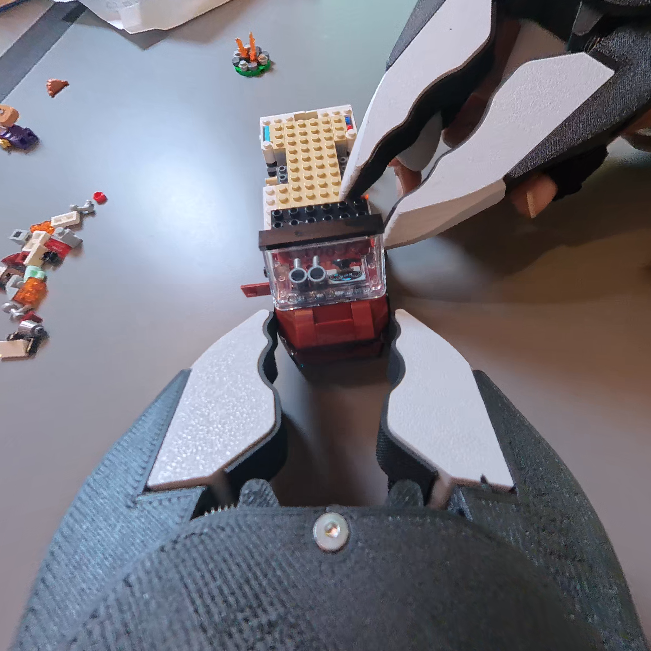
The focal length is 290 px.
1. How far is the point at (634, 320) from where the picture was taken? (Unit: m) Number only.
0.148
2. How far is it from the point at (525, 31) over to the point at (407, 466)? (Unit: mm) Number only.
175
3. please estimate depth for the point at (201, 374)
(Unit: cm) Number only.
9.0
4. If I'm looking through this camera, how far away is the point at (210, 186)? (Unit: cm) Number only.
21.3
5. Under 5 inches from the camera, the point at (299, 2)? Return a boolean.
False
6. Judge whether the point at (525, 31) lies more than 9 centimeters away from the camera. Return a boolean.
True
